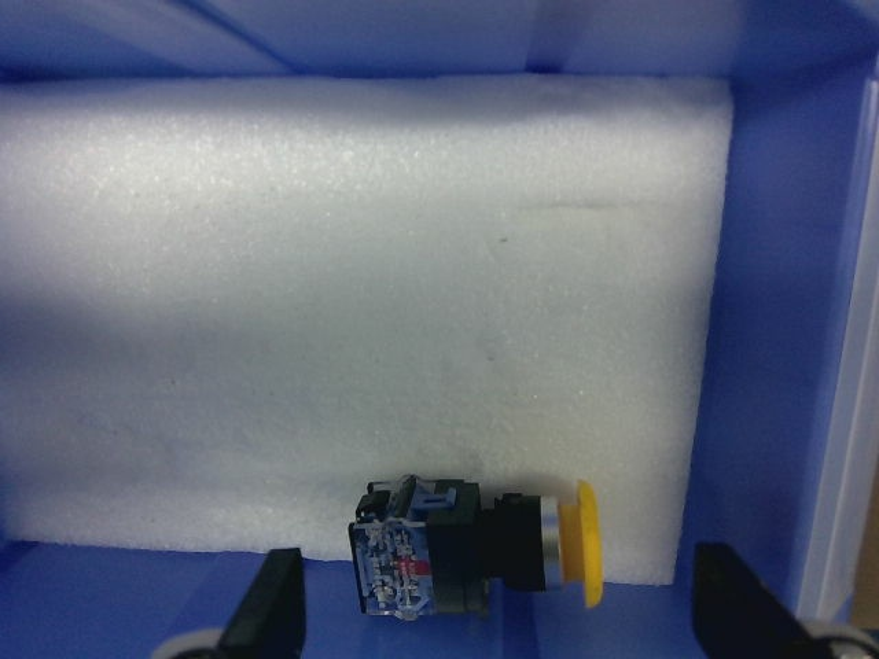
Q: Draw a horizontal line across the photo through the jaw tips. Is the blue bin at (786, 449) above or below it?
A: Above.
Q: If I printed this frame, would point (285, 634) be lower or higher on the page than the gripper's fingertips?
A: Lower.
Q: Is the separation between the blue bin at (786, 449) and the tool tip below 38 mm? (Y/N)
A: N.
